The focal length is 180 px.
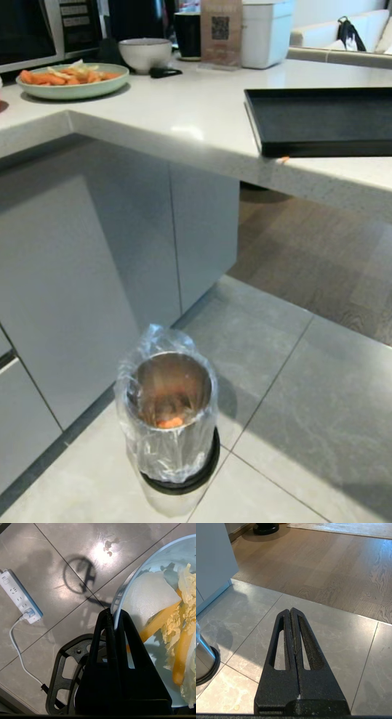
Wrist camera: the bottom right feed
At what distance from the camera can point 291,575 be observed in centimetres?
131.9

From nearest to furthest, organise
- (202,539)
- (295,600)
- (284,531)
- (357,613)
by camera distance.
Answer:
1. (202,539)
2. (357,613)
3. (295,600)
4. (284,531)

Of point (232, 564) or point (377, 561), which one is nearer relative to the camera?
point (232, 564)

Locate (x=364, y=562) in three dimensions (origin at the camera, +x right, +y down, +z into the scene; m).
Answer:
(0.531, -0.450, 1.385)

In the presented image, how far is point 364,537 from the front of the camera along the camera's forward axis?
164.2cm

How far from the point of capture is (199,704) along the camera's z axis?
0.729m

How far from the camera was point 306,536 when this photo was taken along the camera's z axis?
1723mm

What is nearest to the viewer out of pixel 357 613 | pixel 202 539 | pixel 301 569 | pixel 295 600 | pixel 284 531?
pixel 202 539

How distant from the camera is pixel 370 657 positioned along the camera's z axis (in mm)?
853

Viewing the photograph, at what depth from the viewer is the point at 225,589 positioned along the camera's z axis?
1231mm

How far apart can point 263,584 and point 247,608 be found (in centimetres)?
25.1

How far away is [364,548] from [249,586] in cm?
101.1

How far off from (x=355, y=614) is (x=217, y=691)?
83.0cm

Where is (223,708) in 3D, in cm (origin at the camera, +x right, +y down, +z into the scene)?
(-30.3, 37.6, 71.7)

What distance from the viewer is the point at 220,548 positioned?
1004 millimetres

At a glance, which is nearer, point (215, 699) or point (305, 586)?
point (215, 699)

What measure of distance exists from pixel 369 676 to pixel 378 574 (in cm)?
79.6

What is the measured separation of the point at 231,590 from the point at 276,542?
0.764m

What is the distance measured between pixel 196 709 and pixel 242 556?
4.248 feet

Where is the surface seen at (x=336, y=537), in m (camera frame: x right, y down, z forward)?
(0.392, -0.784, 1.675)

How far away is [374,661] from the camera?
835 millimetres

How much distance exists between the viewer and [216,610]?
1.108 metres

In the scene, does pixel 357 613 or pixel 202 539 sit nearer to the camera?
pixel 202 539
